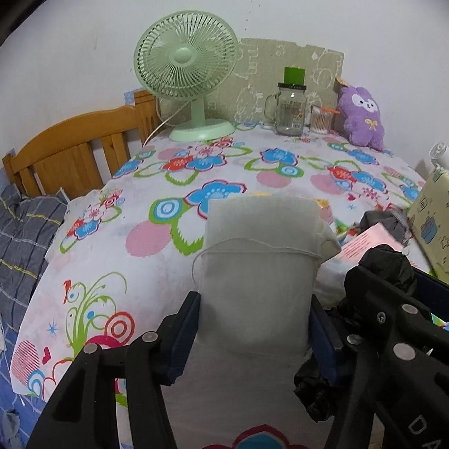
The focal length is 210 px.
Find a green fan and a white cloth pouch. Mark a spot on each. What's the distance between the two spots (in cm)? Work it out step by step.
Green fan: pixel (201, 64), depth ≈ 30.0 cm
White cloth pouch: pixel (266, 247), depth ≈ 10.7 cm
Gap across the image ≈ 36.2 cm
Depth gap = 30.0 − 10.7 = 19.3 cm
Total distance = √(gap across the image² + depth gap²) = √(36.2² + 19.3²) = 41.0 cm
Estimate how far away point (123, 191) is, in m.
0.293
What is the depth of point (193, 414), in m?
0.101
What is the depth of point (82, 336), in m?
0.129
